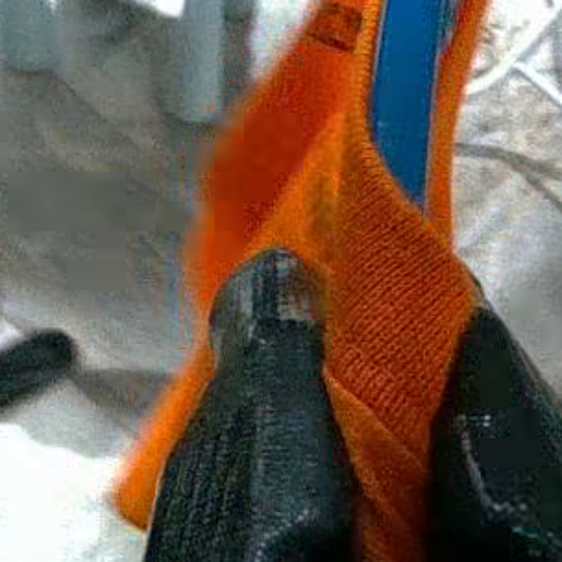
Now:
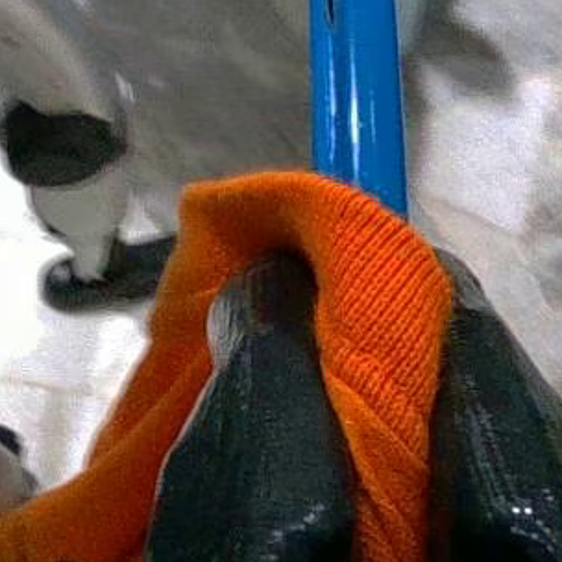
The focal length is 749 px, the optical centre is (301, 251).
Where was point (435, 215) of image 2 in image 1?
hidden
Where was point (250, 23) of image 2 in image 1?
[64, 117]
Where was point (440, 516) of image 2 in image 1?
on the gripper
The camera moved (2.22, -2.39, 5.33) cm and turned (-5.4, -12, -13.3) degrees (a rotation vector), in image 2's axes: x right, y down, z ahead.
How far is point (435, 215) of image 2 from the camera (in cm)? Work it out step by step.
Match in image 1: hidden, so can't triangulate
Estimated depth ≈ 97.3 cm
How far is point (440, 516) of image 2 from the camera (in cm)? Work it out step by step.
Match in image 1: it moves with the camera, so can't triangulate
Estimated depth ≈ 5.7 cm
